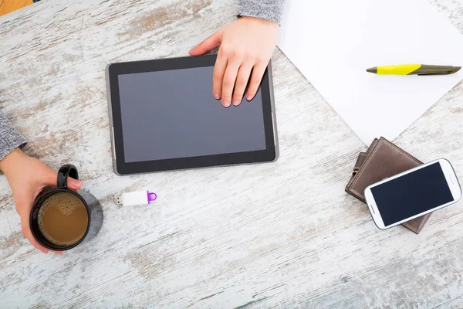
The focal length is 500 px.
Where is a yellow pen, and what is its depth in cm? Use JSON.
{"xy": [414, 69], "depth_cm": 75.0}
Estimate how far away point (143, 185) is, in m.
0.786
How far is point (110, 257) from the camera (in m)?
0.783
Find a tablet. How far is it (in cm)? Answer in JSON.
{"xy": [184, 118], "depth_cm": 75.7}
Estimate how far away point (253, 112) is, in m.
0.760
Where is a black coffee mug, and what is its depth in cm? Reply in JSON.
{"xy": [59, 189], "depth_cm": 69.1}
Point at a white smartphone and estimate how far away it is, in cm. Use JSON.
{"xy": [413, 193], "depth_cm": 72.4}
